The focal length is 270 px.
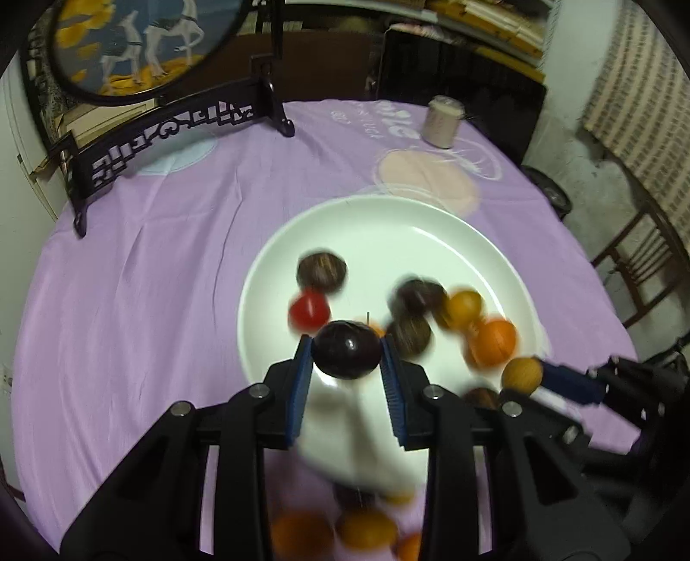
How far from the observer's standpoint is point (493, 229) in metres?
0.305

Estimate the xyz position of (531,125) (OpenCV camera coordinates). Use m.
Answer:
(1.061, -0.844, 1.045)

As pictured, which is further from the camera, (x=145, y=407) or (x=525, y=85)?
(x=525, y=85)

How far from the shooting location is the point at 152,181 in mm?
301

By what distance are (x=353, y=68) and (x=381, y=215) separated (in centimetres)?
96.2

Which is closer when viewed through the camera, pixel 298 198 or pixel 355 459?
pixel 355 459

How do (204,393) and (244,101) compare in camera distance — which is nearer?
(204,393)

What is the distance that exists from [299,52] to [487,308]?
3.472ft

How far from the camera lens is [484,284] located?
24.1cm

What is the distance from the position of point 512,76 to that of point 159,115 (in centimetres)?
156.1

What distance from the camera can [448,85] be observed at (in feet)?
5.137

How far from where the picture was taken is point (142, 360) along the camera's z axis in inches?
6.54

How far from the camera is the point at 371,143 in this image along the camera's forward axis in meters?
0.396

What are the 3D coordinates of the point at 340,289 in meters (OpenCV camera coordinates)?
(-0.003, 0.013, 0.226)

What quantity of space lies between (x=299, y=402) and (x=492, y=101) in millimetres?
1758

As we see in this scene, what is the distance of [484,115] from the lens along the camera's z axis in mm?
1305

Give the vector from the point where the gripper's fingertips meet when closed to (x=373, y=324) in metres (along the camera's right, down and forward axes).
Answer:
(0.023, 0.006, 0.081)

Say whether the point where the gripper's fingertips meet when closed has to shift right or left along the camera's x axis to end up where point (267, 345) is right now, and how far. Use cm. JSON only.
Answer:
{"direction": "left", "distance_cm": 5.4}

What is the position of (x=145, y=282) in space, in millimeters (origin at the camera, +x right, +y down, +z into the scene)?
(-197, 8, 207)

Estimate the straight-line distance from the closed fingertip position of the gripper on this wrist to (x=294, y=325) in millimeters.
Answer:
67

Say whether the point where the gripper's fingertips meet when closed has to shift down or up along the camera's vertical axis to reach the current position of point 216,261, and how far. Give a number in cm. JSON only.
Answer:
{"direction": "up", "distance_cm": 4.7}

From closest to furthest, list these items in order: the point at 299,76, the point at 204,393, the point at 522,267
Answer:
1. the point at 204,393
2. the point at 522,267
3. the point at 299,76

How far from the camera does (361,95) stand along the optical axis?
37.08 inches

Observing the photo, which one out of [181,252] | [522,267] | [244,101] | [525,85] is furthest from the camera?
[525,85]

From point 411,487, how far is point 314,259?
181mm

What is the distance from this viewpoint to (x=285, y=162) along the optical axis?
13.43 inches

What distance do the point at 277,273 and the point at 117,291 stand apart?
0.176 meters
